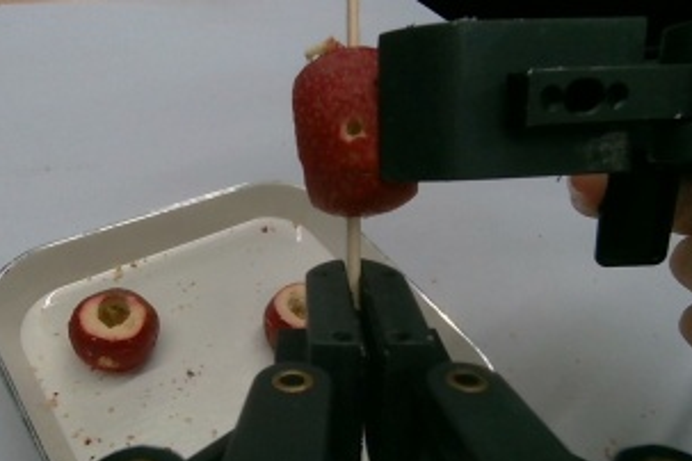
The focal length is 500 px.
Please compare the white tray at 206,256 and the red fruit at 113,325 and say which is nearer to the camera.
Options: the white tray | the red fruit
the red fruit

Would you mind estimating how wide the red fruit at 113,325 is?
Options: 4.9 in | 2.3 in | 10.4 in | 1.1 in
1.1 in

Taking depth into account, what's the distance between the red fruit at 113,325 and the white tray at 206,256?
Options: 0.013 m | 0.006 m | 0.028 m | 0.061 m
0.061 m

